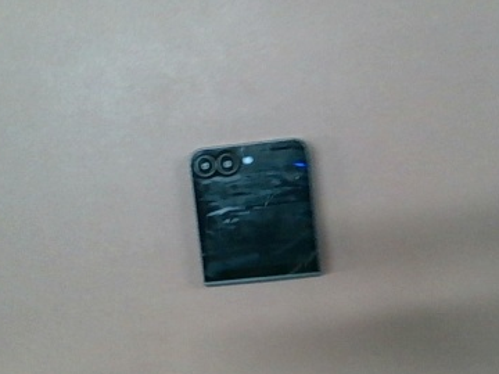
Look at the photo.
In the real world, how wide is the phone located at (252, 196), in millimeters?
About 69 millimeters, judging by the image.
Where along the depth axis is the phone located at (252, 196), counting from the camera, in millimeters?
320 millimeters or so.
